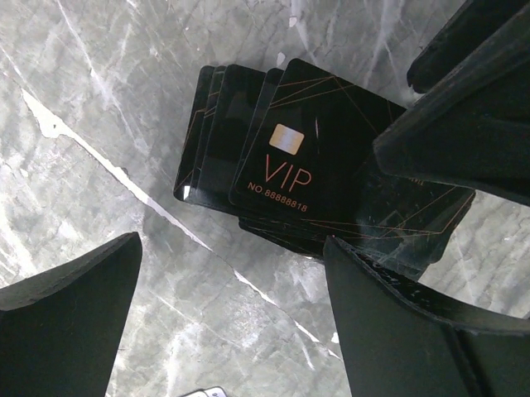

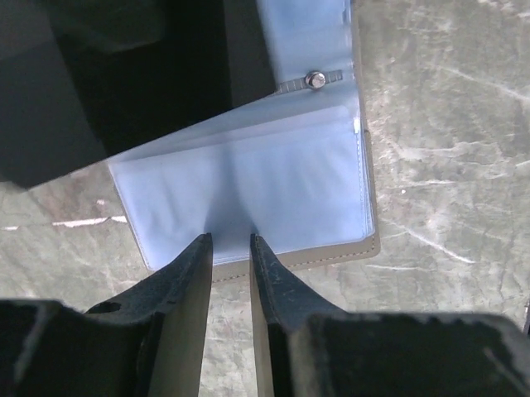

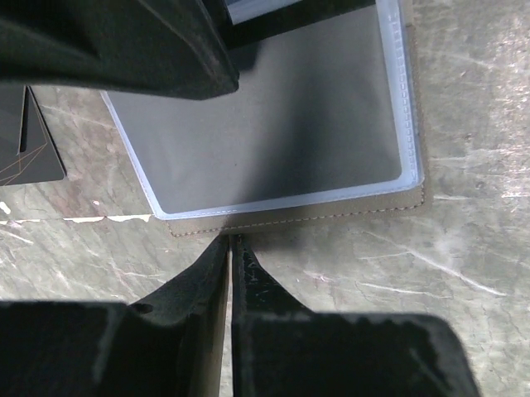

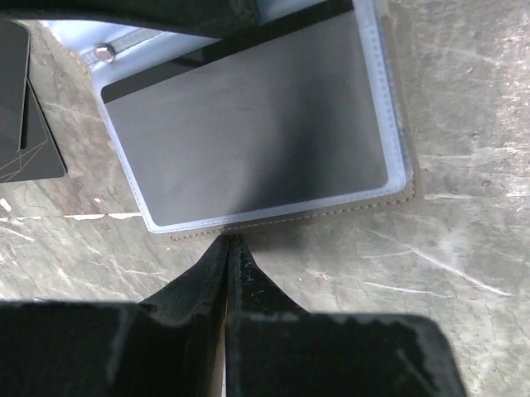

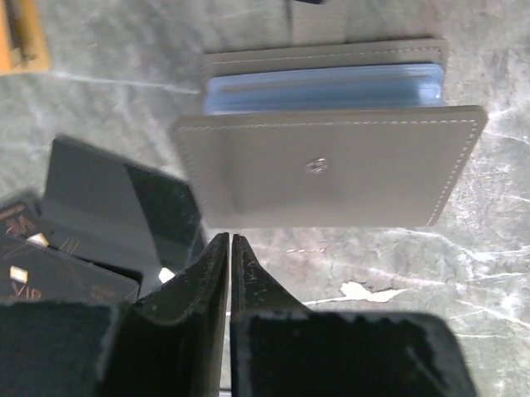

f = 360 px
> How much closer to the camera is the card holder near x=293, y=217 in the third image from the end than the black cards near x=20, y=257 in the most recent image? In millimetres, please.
80 mm
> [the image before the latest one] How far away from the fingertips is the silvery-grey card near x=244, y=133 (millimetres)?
53 mm
